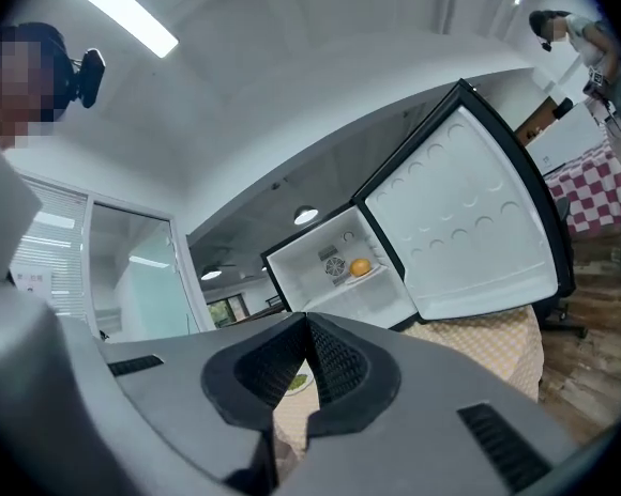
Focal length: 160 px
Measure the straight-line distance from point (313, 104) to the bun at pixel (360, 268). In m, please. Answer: About 1.88 m
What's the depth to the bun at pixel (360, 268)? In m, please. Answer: About 0.62 m
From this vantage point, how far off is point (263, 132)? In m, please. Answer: About 1.55 m
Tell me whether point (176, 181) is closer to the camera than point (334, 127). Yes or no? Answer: No
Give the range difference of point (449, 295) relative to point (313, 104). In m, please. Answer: About -1.08 m
